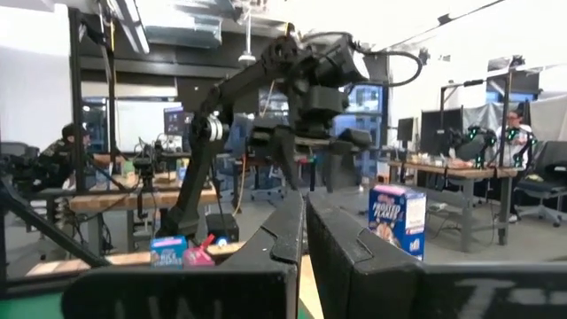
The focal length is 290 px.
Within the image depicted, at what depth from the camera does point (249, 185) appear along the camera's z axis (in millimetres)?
4660

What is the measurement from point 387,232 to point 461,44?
5.073 meters

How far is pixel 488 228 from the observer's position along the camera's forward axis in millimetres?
2921

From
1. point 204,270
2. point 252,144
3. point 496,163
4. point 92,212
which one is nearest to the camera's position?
point 204,270

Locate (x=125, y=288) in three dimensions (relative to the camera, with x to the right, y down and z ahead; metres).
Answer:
(-0.019, 0.016, 0.035)

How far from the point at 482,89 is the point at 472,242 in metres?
1.744

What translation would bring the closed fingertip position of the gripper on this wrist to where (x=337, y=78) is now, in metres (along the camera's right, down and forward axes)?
(0.069, -0.133, 0.306)

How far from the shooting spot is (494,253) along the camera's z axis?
2.500m

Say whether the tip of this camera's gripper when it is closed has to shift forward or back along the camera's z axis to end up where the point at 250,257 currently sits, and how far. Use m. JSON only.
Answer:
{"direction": "back", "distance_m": 0.048}

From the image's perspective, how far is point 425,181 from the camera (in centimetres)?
335.9

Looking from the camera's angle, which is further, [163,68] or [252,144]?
[163,68]

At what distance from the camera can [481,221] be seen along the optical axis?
3.112 metres

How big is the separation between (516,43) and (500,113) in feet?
4.891

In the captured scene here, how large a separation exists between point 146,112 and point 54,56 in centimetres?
116.0

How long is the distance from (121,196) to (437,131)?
3.222m

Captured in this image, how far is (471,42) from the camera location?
426.0 cm

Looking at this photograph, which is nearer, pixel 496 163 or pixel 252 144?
pixel 252 144

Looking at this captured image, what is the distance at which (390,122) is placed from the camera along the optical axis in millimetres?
4982

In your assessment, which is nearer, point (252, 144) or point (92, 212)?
point (252, 144)

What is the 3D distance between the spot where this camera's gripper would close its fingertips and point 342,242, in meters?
0.042

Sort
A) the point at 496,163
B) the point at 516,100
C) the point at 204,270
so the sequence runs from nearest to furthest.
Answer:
the point at 204,270, the point at 496,163, the point at 516,100

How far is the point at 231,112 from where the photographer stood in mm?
617

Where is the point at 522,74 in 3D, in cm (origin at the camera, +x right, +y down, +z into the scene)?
(310.7, -107.5, 368.6)

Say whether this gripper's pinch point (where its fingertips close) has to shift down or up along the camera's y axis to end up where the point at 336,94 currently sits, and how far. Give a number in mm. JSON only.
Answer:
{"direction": "up", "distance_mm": 108}

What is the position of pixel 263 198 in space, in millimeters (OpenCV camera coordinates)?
(-287, 620, 4499)

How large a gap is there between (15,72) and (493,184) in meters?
5.241

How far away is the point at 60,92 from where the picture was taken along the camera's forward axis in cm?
311.4
